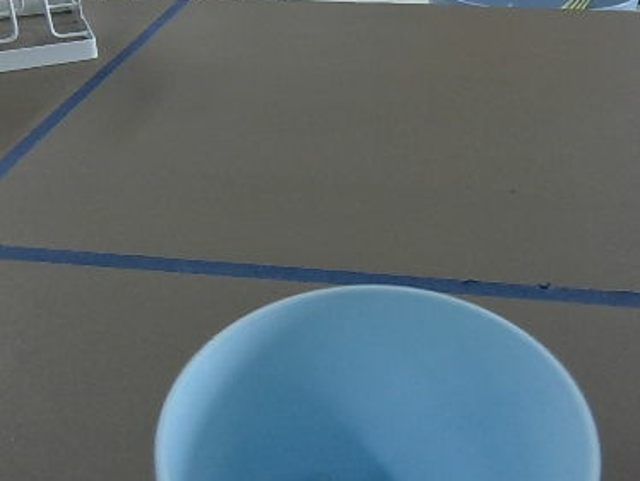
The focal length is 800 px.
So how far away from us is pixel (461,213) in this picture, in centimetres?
37.1 cm
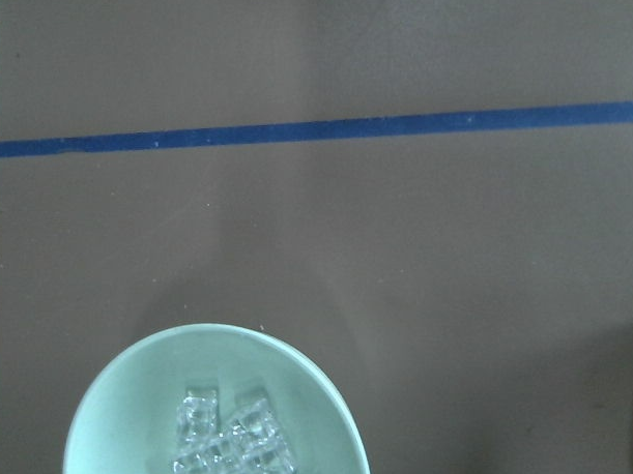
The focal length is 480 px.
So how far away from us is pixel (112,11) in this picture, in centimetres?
27.9 cm
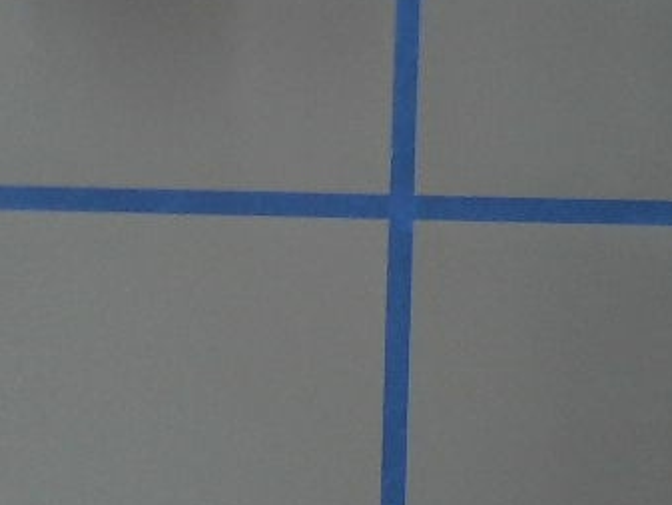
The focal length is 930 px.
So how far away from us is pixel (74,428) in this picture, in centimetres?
38.9 cm
